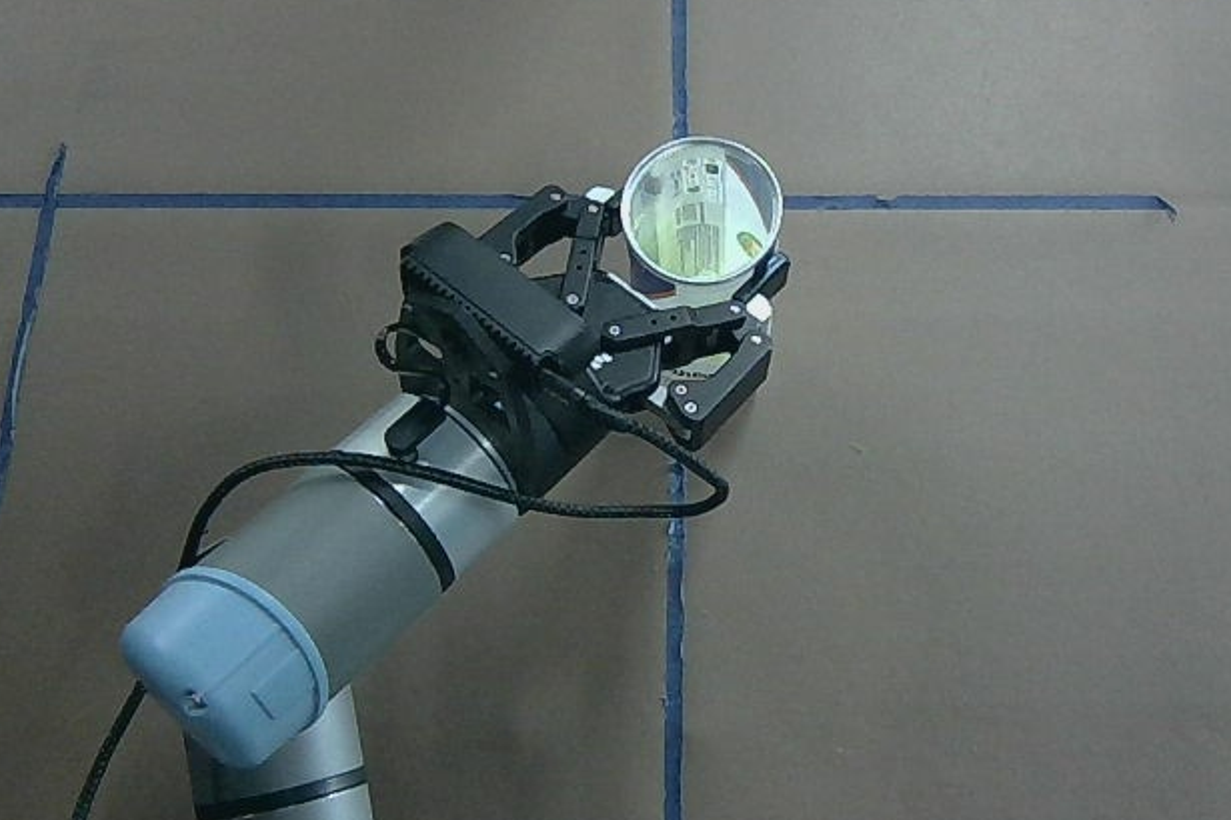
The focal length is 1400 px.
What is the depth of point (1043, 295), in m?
0.876
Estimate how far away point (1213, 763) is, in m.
0.777
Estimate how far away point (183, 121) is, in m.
0.915
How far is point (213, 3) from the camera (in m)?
0.944
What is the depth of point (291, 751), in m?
0.608
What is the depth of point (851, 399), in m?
0.854
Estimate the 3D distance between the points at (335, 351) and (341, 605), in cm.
35.1
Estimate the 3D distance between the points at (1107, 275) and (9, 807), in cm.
71.1
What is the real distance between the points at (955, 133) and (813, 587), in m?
0.317
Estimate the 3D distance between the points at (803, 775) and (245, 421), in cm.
39.2
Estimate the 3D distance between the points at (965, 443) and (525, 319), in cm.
38.7
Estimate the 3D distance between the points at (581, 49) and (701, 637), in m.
0.402
